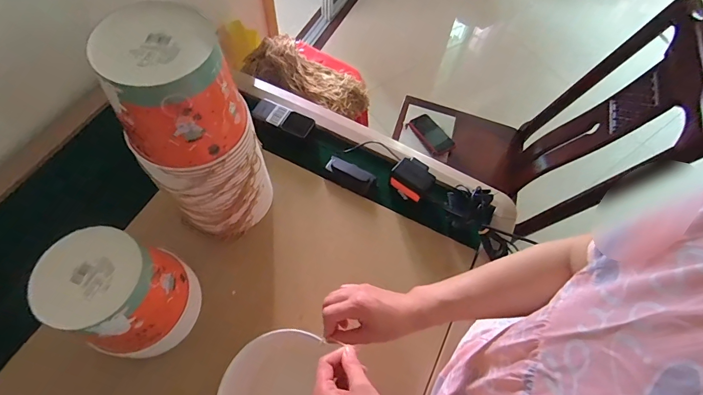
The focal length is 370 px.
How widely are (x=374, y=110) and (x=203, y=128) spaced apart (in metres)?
1.393

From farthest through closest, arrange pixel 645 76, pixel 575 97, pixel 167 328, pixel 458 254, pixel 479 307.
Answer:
pixel 575 97 → pixel 645 76 → pixel 458 254 → pixel 167 328 → pixel 479 307

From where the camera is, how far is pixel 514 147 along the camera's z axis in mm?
1263

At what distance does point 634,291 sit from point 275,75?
0.953 meters

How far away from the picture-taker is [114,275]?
46.7 cm

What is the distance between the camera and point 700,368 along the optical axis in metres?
0.223

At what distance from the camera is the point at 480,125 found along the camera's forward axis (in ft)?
4.205

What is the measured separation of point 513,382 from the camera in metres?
0.349

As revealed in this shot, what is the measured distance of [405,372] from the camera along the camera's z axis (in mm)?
628

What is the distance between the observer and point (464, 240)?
2.323 ft

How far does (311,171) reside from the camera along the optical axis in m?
0.763

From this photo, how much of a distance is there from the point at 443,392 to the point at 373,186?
0.387 m

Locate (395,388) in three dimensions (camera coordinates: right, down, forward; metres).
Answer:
(0.073, 0.318, 0.620)

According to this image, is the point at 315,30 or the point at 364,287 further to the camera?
the point at 315,30

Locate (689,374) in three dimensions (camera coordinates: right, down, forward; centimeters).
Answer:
(20.5, 10.8, 22.6)

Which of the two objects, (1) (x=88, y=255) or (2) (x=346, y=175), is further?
(2) (x=346, y=175)

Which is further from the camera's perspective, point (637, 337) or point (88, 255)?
point (88, 255)

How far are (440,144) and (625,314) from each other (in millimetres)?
974

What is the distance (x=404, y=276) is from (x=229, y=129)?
409mm

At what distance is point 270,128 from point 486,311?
53.2 centimetres

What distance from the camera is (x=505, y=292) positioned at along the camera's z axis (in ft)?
1.440

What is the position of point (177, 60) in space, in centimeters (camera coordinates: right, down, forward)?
(-19.1, -15.0, 40.9)

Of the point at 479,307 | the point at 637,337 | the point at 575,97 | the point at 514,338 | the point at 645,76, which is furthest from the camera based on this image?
the point at 575,97
